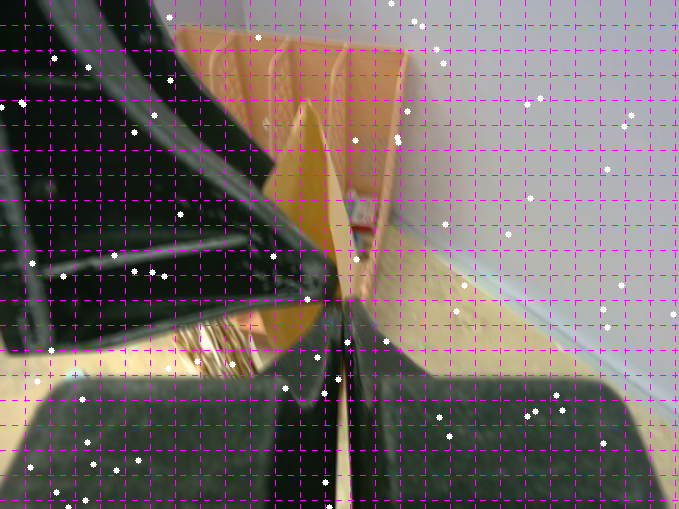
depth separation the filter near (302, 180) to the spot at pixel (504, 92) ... 33.7 centimeters.
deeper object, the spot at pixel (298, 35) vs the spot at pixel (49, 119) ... The spot at pixel (298, 35).
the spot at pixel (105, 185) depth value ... 9.4 centimeters.
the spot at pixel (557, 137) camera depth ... 46.4 centimeters.
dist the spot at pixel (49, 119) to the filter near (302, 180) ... 7.7 centimeters.
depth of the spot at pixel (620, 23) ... 36.9 centimeters.
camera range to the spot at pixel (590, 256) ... 51.0 centimeters.
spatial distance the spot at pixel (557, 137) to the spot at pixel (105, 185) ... 48.6 centimeters.
